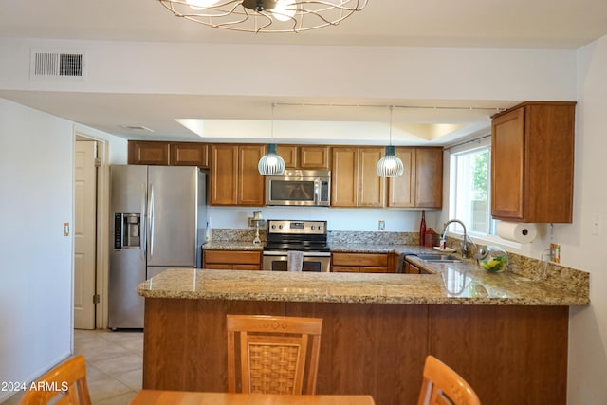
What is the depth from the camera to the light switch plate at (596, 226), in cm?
219.3
